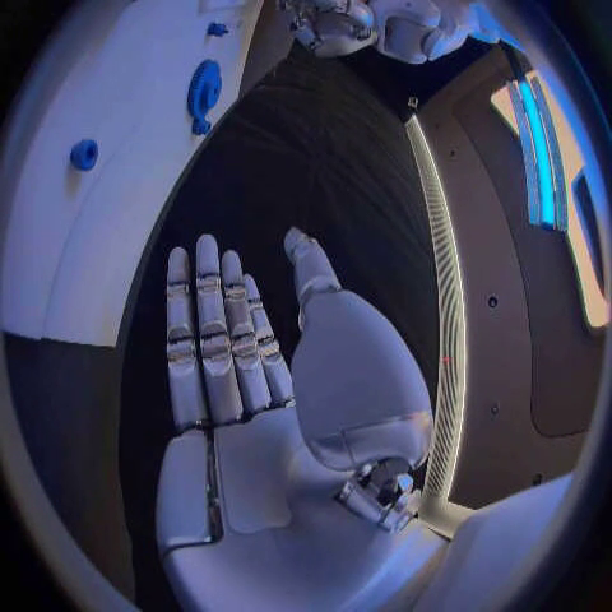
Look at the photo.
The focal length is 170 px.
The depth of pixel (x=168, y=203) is 16.4cm.
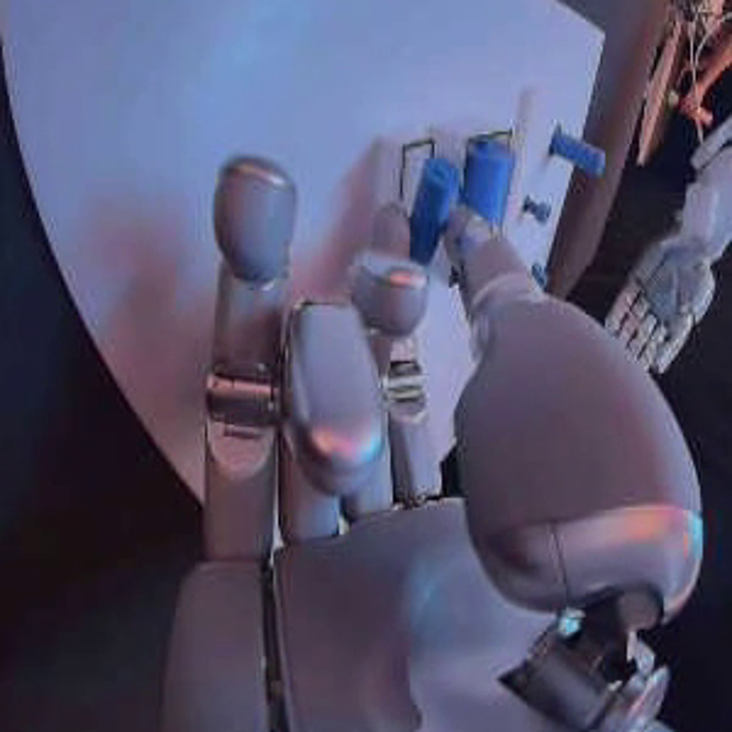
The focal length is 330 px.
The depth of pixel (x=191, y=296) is 10.2cm.
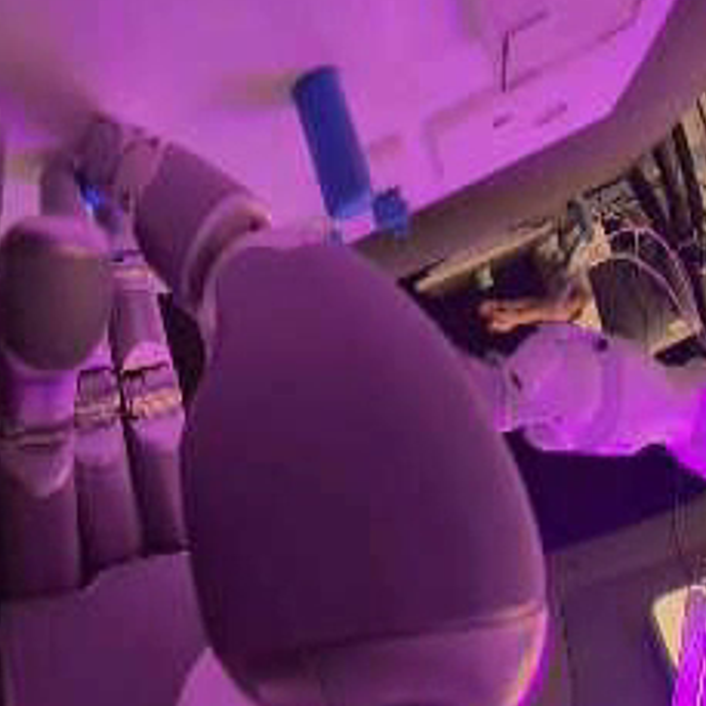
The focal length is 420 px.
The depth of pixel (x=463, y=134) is 24.2cm.
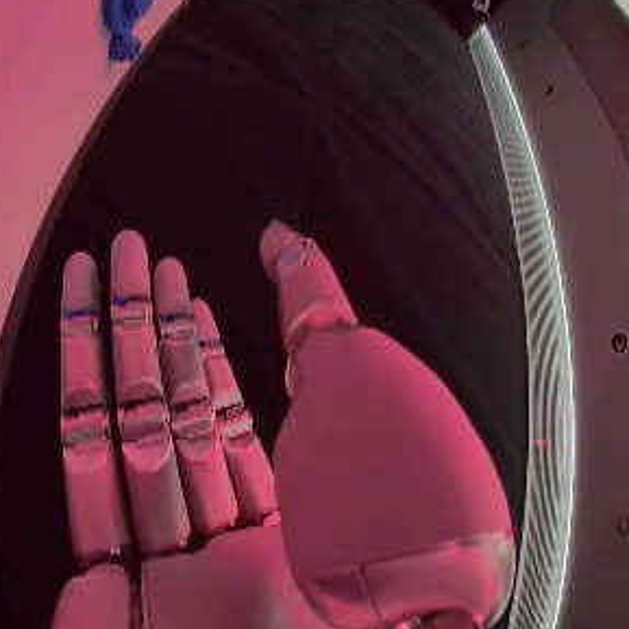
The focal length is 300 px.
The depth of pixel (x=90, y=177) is 18.1cm.
